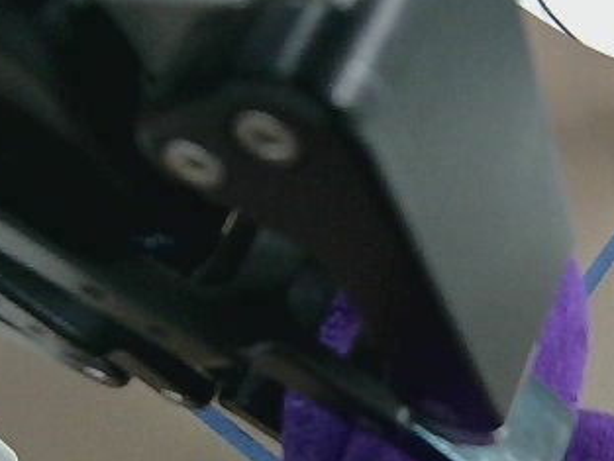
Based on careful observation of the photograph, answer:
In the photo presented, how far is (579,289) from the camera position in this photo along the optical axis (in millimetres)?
143

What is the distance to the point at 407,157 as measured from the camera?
75mm

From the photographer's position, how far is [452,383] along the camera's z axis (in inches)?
3.93

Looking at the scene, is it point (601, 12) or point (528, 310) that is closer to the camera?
point (528, 310)

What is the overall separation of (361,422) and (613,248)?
0.475 m

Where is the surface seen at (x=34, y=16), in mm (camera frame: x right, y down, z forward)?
(-24, -19, 83)

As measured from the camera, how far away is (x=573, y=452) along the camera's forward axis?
128mm

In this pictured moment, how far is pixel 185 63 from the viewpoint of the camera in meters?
0.075

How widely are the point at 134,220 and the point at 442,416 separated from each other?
0.142 ft

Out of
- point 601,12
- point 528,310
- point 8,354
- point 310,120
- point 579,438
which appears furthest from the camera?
point 601,12

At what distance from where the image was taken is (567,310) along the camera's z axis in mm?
138

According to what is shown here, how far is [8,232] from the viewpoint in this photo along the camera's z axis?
106mm

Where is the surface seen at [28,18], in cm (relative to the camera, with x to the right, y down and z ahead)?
(-2.4, -1.8, 8.3)

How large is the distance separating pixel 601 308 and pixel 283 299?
44.9 centimetres

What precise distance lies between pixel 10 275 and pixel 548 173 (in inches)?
2.80

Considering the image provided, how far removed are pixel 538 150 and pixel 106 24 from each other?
0.044 m

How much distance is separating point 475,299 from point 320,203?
0.022 metres

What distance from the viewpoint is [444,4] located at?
0.243ft

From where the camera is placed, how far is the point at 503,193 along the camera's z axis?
0.294ft

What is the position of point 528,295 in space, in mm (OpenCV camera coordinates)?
(25, 7, 101)

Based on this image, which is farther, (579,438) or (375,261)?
(579,438)

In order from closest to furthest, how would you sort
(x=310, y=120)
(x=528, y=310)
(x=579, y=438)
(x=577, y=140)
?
(x=310, y=120) → (x=528, y=310) → (x=579, y=438) → (x=577, y=140)
